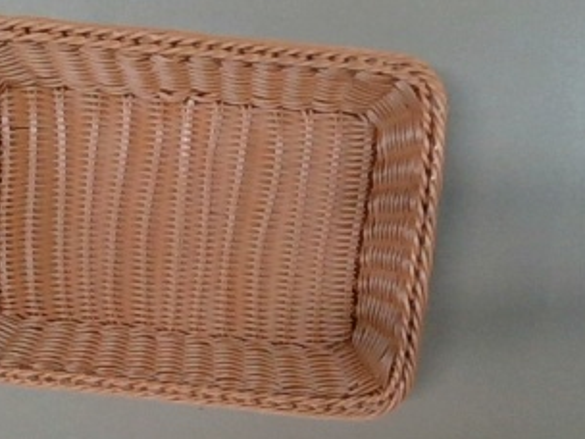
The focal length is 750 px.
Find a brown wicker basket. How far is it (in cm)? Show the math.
Pixel: (183, 43)
Endpoints: (154, 397), (190, 35)
Size in pixels = √((190 - 154)² + (397 - 35)²) = 364 px
Physical size ≈ 24.4 cm
Depth = focal length · physical size / size in pixels = 750 · 24.4 / 364 = 50.3 cm
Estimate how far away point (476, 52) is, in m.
0.535
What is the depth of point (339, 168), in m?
0.544
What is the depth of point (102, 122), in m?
0.543
